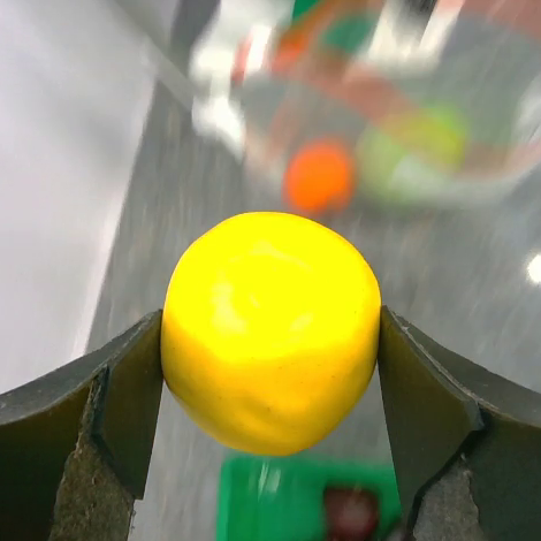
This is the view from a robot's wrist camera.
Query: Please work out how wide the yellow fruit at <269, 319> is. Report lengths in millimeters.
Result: 63 millimeters
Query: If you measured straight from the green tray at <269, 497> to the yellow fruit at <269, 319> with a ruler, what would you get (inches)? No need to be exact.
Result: 15 inches
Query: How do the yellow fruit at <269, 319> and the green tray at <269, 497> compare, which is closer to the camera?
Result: the yellow fruit
